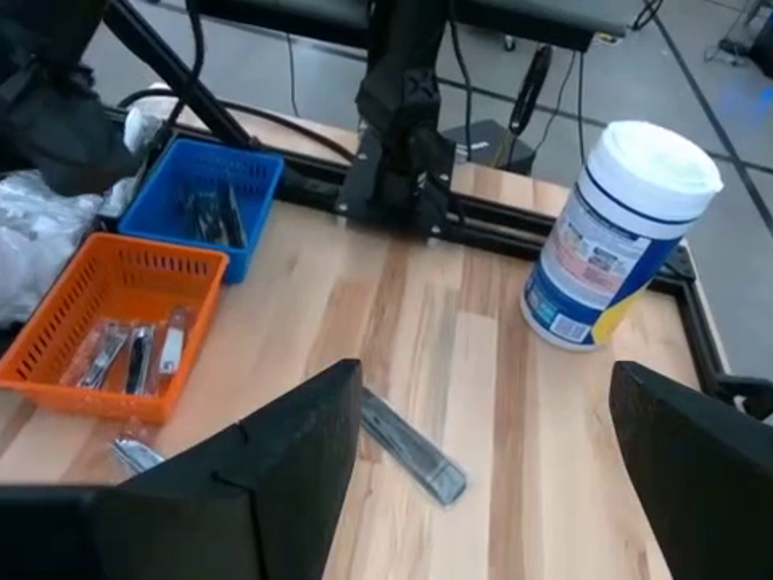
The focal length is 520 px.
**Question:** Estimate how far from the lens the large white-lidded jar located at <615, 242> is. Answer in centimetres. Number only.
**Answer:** 44.1

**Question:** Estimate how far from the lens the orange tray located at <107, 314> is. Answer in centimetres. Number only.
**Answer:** 44.7

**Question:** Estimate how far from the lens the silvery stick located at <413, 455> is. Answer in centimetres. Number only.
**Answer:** 42.7

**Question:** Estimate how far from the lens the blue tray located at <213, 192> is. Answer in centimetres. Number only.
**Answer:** 55.9

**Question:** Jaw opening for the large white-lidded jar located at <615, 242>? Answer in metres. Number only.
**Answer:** 0.101

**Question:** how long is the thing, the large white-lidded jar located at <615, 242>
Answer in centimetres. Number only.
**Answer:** 22.3

